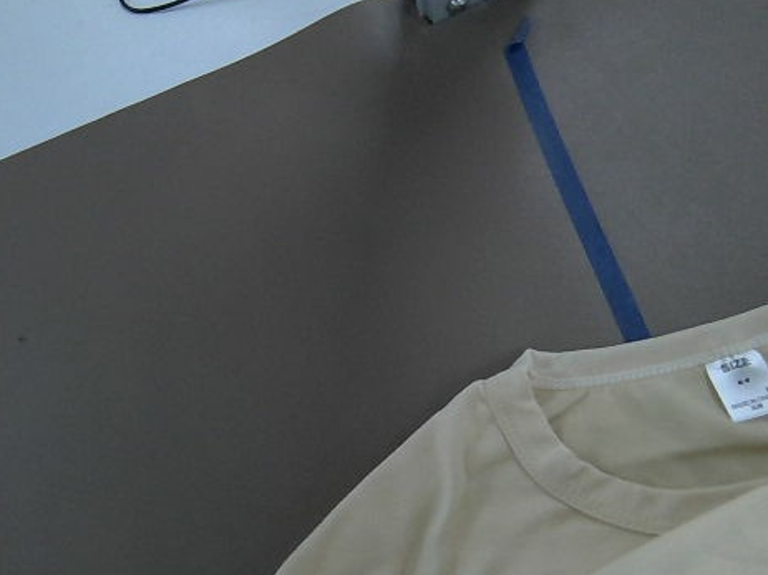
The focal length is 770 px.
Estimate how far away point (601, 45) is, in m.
0.359
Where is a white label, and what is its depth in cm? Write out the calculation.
Location: (743, 381)
Edges: (730, 354), (761, 415)
Size in the image = √((761 − 730)² + (415 − 354)²) = 68 px
True size ≈ 2.6 cm
Depth = focal length × true size ÷ size in the image = 770 × 2.6 ÷ 68 = 29.4 cm
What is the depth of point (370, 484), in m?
0.317
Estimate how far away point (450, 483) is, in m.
0.311
